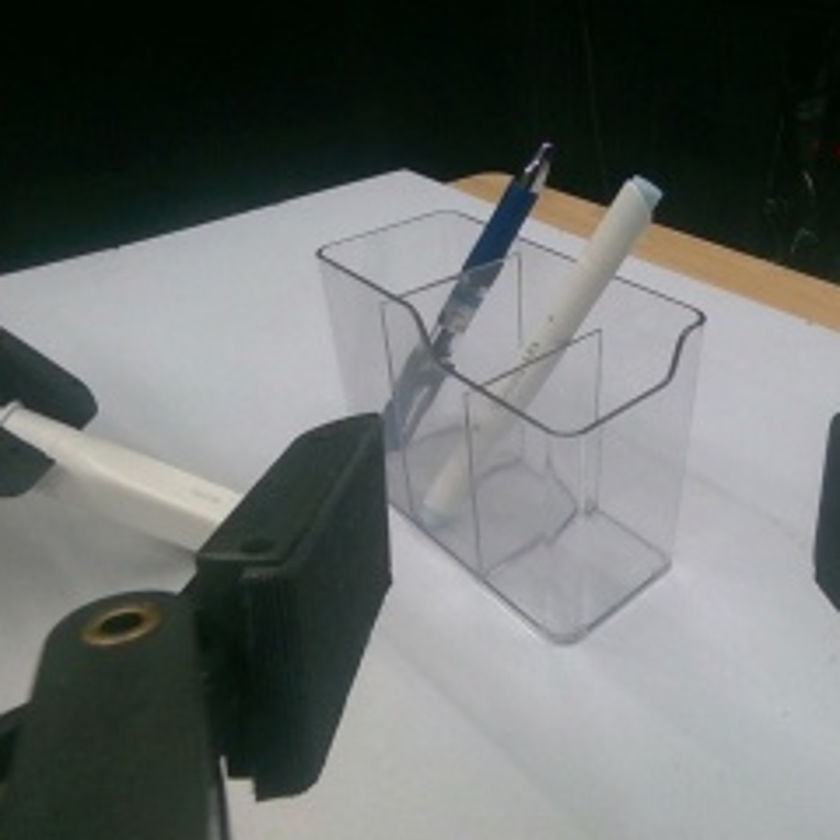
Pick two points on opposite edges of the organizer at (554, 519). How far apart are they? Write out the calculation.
Actual span ≈ 11.9 cm
Edge pixels: (475, 572), (517, 242)
Span in the image = √((517 - 475)² + (572 - 242)²) = 333 px
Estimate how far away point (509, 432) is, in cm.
21.7
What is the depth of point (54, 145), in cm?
74.1
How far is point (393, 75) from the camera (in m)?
1.083
